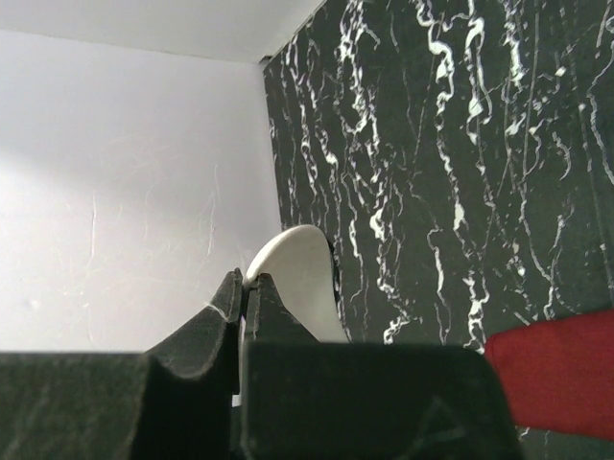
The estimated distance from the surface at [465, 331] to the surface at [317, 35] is forty-eight centimetres.
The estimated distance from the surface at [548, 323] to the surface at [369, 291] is twenty-four centimetres.
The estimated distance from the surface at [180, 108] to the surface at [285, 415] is seventy-seven centimetres.
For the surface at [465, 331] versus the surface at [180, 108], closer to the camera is the surface at [465, 331].
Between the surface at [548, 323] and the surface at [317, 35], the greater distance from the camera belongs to the surface at [317, 35].
